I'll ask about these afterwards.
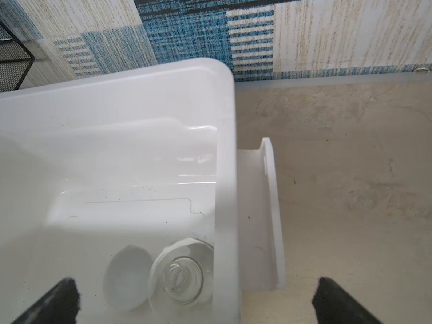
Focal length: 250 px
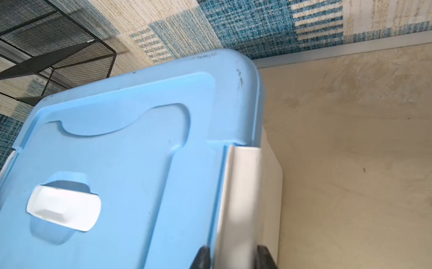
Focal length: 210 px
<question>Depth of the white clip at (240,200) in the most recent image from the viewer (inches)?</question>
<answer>In camera coordinates, the white clip at (240,200) in the most recent image has a depth of 3.8 inches.</answer>
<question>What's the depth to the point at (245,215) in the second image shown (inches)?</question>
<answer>The camera's distance to the point at (245,215) in the second image shown comes out to 3.6 inches.</answer>
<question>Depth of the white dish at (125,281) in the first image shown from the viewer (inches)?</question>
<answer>Along the camera's viewing axis, the white dish at (125,281) in the first image shown is 10.9 inches out.</answer>
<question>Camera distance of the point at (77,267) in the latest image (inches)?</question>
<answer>The z-distance from the camera to the point at (77,267) in the latest image is 5.7 inches.</answer>
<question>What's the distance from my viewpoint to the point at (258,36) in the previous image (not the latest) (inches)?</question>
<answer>The point at (258,36) in the previous image (not the latest) is at a depth of 15.4 inches.</answer>
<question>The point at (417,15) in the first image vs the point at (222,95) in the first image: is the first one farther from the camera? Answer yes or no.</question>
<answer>Yes</answer>
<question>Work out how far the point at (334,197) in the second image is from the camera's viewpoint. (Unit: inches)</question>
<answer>The point at (334,197) in the second image appears at a camera distance of 9.1 inches.</answer>
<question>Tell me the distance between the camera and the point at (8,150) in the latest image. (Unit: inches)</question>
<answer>Seen from the camera, the point at (8,150) in the latest image lies at a depth of 26.6 inches.</answer>
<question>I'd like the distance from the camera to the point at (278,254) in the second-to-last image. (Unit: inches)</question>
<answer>The distance between the lens and the point at (278,254) in the second-to-last image is 5.8 inches.</answer>
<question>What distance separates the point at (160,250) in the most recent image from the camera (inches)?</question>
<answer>The estimated depth of the point at (160,250) in the most recent image from the camera is 4.6 inches.</answer>
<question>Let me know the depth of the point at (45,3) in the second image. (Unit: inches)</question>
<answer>From where the picture was taken, the point at (45,3) in the second image is about 18.3 inches away.</answer>
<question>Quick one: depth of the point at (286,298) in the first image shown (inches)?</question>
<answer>The z-distance from the camera to the point at (286,298) in the first image shown is 10.5 inches.</answer>
